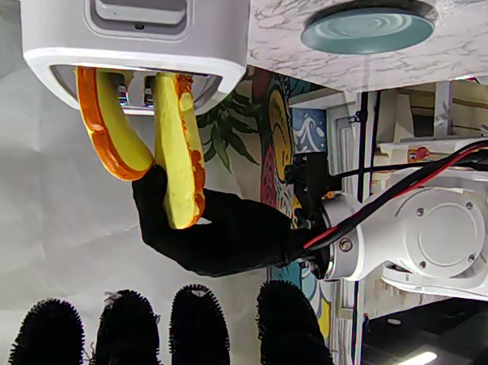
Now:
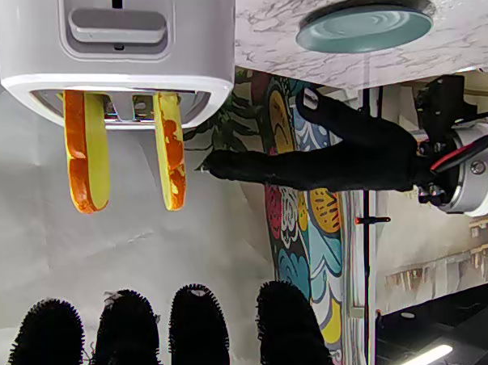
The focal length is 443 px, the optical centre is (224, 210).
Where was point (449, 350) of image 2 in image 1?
[433, 357]
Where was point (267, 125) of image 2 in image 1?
[266, 124]
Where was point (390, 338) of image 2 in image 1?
[375, 344]
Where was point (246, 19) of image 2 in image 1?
[253, 15]
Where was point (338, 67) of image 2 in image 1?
[339, 68]
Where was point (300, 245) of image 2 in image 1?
hidden
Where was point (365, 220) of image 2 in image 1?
hidden
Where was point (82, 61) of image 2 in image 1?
[104, 38]
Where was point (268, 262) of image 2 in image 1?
hidden
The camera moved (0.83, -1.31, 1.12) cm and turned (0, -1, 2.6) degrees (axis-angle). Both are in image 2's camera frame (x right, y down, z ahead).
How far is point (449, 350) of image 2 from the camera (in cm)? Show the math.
Same point in image 1: (433, 357)
Lens distortion: small
With the camera's turn undone = (433, 357) rotated by (0, 1, -2.6) degrees = (449, 348)
Shift in y = 348 - 350 = -2 px, too small to triangulate
Depth by eye ≈ 504.3 cm
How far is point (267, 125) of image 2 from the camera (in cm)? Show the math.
Same point in image 1: (266, 124)
Lens distortion: small
With the camera's turn undone = (266, 124) rotated by (0, 1, -2.6) degrees = (270, 122)
Shift in x = 270 - 267 = 3 px, too small to triangulate
Depth by eye ≈ 128.6 cm
